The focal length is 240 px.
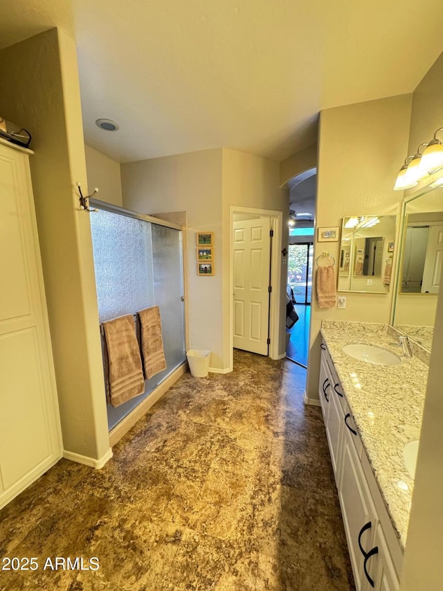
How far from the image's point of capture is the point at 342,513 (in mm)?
1270

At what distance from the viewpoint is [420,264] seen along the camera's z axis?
1.63 meters

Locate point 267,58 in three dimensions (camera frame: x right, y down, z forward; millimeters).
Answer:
(289, -1485, 1479)

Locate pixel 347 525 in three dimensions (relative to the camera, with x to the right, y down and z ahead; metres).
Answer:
(0.60, 1.10, 1.13)

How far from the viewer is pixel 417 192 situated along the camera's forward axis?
1.67 m

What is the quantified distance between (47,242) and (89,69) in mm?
1179

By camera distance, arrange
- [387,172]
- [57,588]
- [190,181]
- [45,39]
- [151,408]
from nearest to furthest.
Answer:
[57,588] < [45,39] < [387,172] < [151,408] < [190,181]

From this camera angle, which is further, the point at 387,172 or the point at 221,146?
the point at 221,146

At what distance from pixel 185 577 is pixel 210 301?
87.7 inches

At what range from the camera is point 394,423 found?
98cm

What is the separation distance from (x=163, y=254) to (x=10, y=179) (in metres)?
1.39

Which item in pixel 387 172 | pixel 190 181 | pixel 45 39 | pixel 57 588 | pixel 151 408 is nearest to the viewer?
pixel 57 588

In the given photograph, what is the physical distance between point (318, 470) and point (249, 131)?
2921 mm

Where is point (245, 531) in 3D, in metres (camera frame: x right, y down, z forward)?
(0.13, 1.27, 1.27)

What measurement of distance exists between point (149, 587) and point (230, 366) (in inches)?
83.7

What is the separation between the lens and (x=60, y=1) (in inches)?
45.8

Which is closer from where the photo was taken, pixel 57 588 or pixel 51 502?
pixel 57 588

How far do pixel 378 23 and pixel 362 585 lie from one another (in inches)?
101

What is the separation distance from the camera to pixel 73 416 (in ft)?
5.45

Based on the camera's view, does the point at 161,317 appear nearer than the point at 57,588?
No

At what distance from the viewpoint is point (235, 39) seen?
135cm

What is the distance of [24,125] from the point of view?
142 centimetres

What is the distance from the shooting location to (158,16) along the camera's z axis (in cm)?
123
